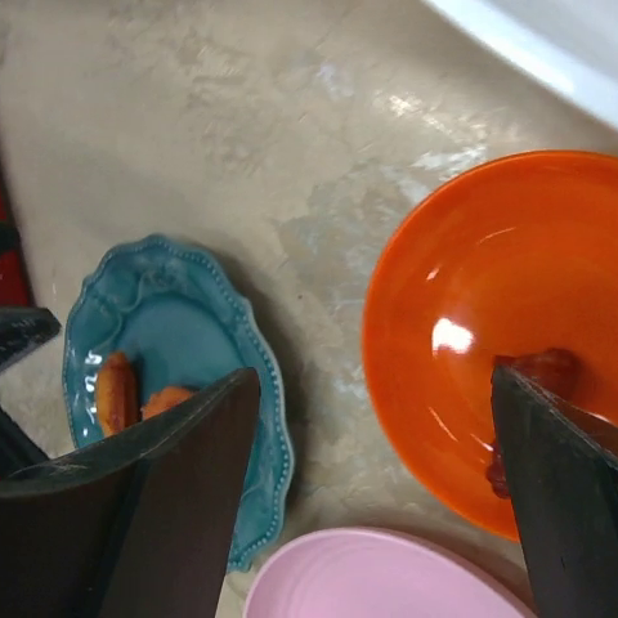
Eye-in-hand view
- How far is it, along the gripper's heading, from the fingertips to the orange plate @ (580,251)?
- 5.6 cm
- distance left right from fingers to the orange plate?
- right by 7.6 cm
